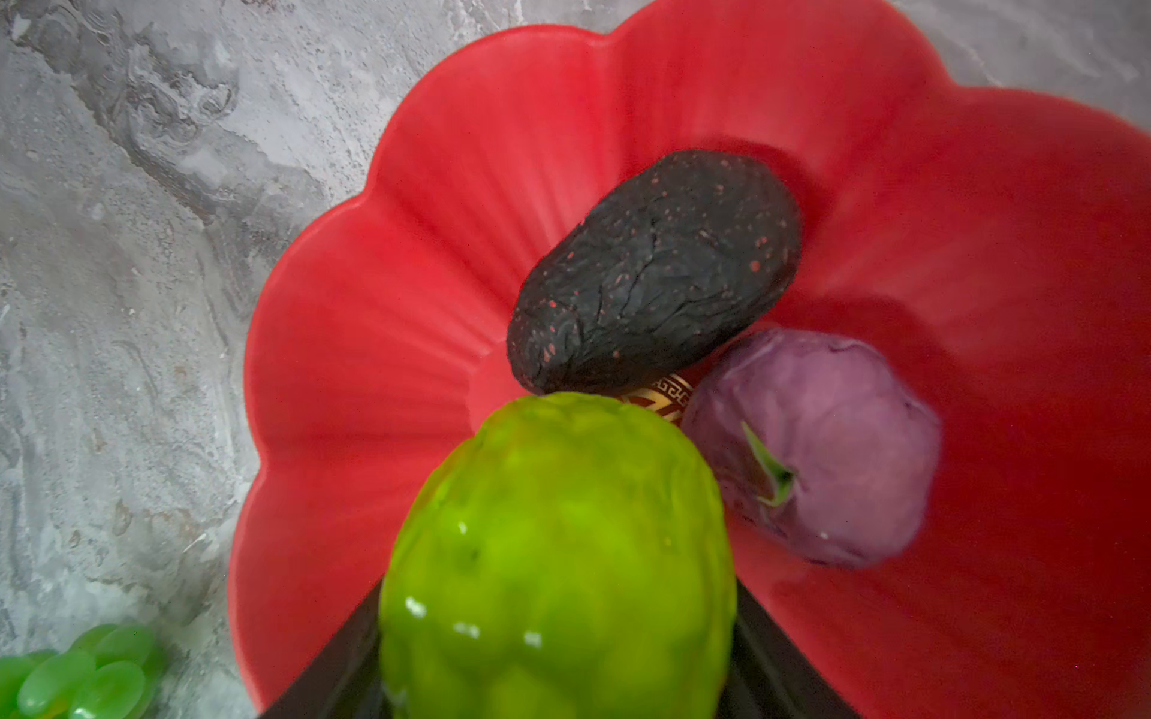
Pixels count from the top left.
Q1. Drag the small purple fruit near <821, 441> horizontally toward the nearest side edge of the frame. Which of its sides is at the front, left or right?
A1. right

Q2. Reading the image line by line, starting at the top like a page of text, which of the black-green avocado or the small purple fruit near <821, 441> comes earlier?
A2. the black-green avocado

